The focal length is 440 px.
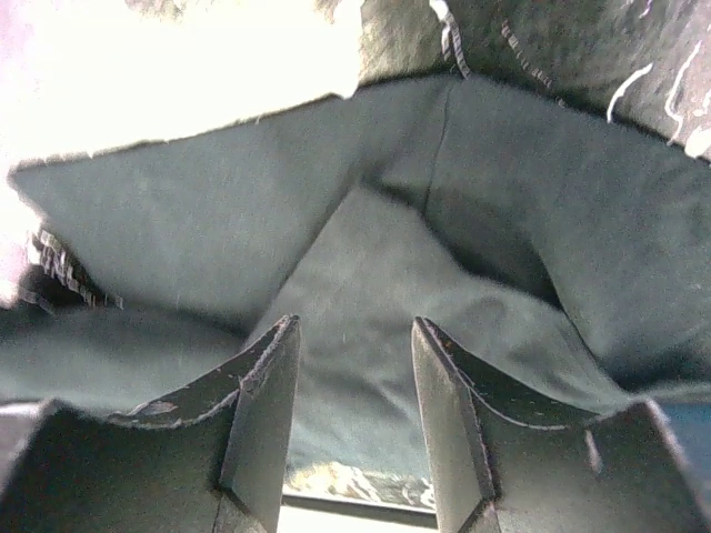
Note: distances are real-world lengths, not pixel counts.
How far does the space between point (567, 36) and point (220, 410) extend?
0.126 meters

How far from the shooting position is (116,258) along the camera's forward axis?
218mm

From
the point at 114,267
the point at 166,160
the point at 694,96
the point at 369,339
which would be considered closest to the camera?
the point at 694,96

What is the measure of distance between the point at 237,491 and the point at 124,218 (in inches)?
6.38

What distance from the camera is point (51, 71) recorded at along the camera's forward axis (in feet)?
0.510

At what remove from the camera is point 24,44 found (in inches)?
5.94

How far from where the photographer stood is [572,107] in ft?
0.422

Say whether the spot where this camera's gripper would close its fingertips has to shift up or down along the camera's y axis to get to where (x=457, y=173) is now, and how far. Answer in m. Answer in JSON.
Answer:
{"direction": "up", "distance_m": 0.053}

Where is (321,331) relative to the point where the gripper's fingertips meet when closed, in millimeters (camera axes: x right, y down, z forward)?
(-15, 7, 44)

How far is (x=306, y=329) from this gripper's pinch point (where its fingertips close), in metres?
0.051

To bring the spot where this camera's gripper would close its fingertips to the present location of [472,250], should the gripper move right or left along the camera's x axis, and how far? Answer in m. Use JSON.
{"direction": "right", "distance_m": 0.046}

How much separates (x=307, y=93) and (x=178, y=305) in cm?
14.3

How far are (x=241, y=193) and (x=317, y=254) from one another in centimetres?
4.0

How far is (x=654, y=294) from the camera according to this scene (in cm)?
16.8

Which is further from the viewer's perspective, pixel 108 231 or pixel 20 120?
pixel 108 231

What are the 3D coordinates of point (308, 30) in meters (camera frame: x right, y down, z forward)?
(-0.016, -0.072, 0.130)

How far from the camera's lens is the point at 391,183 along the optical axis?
15.8 cm

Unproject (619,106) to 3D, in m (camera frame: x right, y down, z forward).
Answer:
(0.076, -0.048, 0.126)

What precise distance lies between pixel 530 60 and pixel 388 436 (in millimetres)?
163

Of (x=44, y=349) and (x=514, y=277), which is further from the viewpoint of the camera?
(x=44, y=349)

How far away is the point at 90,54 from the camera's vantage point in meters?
0.148

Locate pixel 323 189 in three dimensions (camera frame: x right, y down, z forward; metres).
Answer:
(-0.014, -0.031, 0.166)

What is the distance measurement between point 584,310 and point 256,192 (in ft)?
0.470

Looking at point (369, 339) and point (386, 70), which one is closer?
point (386, 70)

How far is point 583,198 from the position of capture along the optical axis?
14.7 cm

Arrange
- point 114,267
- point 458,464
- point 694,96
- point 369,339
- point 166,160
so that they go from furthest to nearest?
point 114,267 → point 369,339 → point 166,160 → point 694,96 → point 458,464

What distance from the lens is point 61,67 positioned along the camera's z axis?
153 millimetres
